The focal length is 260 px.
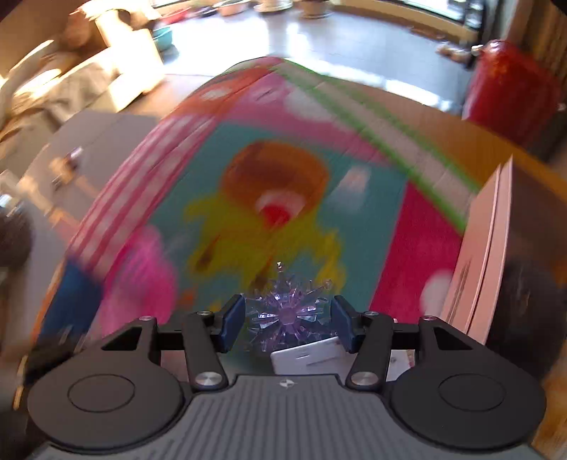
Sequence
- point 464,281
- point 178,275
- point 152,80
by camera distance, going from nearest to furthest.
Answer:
1. point 464,281
2. point 178,275
3. point 152,80

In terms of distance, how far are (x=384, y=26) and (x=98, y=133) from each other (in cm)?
219.8

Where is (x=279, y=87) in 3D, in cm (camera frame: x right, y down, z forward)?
(-1.2, -17.5, 27.1)

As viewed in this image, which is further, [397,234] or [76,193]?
[76,193]

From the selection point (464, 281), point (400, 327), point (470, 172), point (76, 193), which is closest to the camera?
point (400, 327)

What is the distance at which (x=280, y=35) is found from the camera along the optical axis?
1.503 m

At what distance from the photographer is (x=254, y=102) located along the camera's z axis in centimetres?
26.1

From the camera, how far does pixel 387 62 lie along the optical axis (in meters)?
1.277

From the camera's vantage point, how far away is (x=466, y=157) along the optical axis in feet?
0.726

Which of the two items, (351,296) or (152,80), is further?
(152,80)

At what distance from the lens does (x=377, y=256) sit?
0.183 m

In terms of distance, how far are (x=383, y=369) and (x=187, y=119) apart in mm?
299

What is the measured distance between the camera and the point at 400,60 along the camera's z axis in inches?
50.70

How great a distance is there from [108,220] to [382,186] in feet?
0.837

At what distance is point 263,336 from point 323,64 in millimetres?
1561

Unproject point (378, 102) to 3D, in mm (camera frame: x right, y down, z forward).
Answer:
(102, -155, 260)

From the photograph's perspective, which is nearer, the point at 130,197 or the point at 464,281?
the point at 464,281

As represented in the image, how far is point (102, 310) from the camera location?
176mm

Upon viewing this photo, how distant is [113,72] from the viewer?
3.082 feet

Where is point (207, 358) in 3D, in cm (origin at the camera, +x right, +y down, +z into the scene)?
(-2.2, 3.3, 6.5)

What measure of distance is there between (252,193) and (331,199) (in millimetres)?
63

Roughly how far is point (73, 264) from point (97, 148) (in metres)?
0.424

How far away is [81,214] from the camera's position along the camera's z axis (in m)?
0.380
